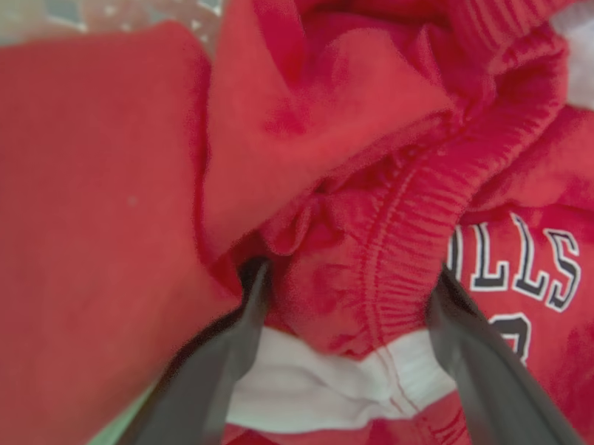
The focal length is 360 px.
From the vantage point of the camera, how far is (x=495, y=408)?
0.06 m

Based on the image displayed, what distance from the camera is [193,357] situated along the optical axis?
0.07 metres

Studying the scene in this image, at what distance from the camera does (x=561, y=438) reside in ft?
0.16

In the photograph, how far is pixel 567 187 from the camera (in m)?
0.09

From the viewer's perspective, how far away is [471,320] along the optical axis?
0.242ft

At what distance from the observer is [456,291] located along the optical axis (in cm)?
8.2

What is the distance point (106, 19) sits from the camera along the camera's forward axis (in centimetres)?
8.3

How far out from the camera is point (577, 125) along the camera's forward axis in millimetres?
91
